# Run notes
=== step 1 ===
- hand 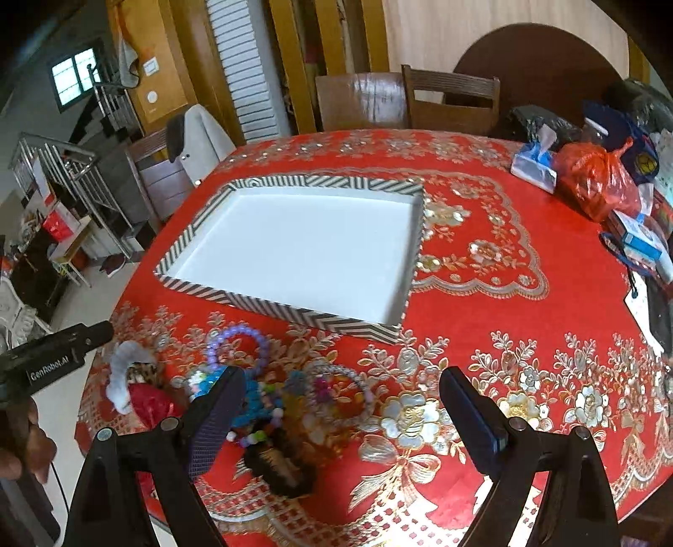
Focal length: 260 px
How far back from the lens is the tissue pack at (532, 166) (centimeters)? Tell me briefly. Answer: Roughly 35.8 cm from the viewpoint.
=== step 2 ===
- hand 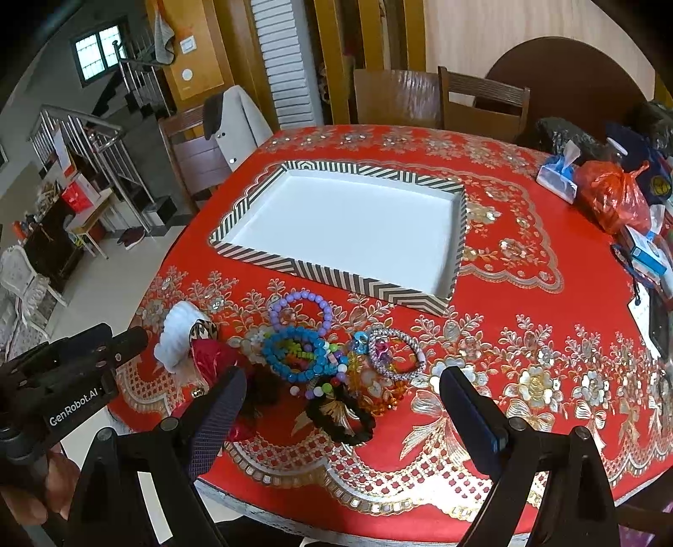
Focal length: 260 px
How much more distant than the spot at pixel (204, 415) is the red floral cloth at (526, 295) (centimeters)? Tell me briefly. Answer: I'd say 19.6 cm.
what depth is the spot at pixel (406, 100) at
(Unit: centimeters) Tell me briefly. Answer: Looks like 80.2 cm.
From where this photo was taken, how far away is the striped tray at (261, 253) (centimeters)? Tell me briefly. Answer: Roughly 30.3 cm from the viewpoint.
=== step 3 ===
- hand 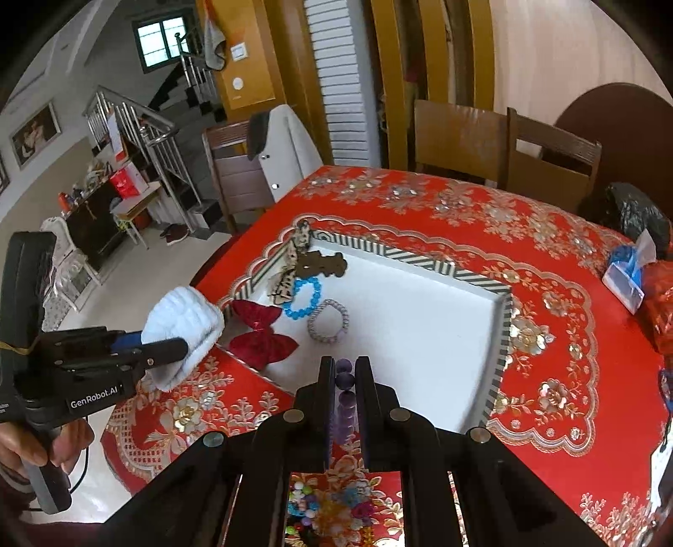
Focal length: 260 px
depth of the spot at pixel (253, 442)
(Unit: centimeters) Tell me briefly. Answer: The camera is 6.6 cm from the spot at pixel (253, 442).
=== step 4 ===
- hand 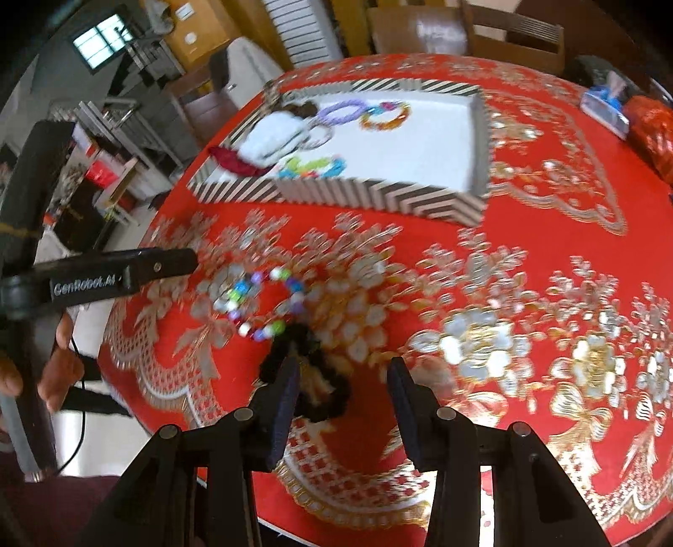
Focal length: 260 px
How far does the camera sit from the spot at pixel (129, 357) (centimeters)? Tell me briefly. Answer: Around 23.1 cm.
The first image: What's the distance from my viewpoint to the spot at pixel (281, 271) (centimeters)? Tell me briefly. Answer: I'd estimate 30.4 cm.
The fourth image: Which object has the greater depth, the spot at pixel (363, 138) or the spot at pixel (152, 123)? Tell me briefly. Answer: I'd go with the spot at pixel (152, 123).
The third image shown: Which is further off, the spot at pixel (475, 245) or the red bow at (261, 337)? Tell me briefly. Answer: The spot at pixel (475, 245) is the farther one.
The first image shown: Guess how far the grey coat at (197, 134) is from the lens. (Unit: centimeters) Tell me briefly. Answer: It's roughly 70.5 cm from the lens.
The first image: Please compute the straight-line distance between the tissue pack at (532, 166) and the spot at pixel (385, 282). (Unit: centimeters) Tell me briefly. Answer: I'd say 42.1 cm.
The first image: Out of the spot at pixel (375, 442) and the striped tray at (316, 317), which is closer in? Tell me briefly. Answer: The spot at pixel (375, 442) sits closer.
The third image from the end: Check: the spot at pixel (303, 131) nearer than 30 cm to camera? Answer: nope
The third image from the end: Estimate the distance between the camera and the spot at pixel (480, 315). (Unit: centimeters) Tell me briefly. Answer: The spot at pixel (480, 315) sits about 26.6 cm away.
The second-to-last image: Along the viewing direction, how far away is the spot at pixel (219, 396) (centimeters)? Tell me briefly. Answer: Approximately 28.0 cm.
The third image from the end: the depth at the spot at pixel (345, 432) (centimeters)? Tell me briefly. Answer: The spot at pixel (345, 432) sits about 21.6 cm away.
